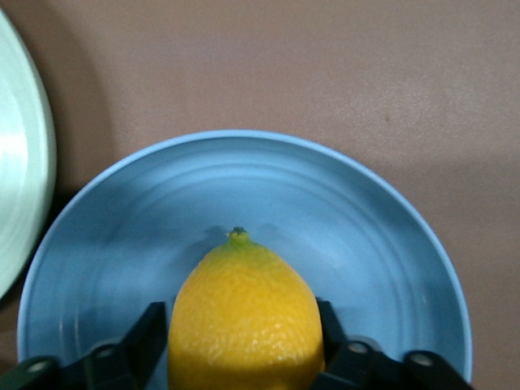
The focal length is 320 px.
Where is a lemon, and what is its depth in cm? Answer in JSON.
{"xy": [245, 317], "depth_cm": 9.7}
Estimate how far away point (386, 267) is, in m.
0.139
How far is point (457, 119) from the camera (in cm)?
14.6
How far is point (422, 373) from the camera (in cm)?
9.4
